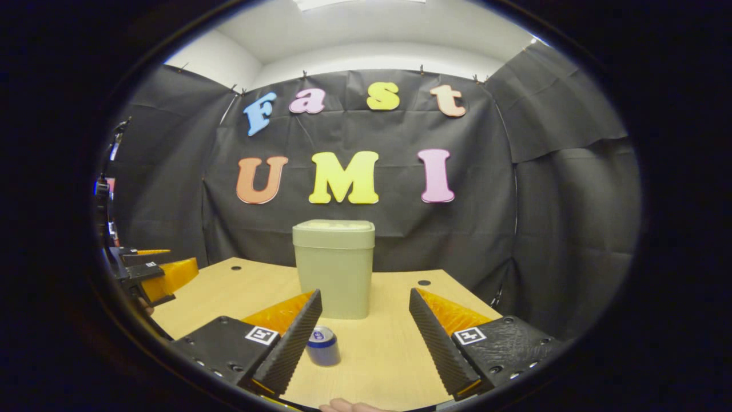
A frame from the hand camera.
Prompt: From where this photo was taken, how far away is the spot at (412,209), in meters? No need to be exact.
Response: Estimated at 0.85 m.

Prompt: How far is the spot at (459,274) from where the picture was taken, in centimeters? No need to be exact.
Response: Approximately 82 cm.

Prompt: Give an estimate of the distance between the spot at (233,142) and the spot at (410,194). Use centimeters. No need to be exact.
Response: Approximately 115 cm.

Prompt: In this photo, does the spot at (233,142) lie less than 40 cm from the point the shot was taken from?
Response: No

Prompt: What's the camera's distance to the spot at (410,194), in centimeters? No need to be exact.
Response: It's roughly 86 cm from the lens.

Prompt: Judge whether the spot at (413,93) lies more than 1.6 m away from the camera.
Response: No

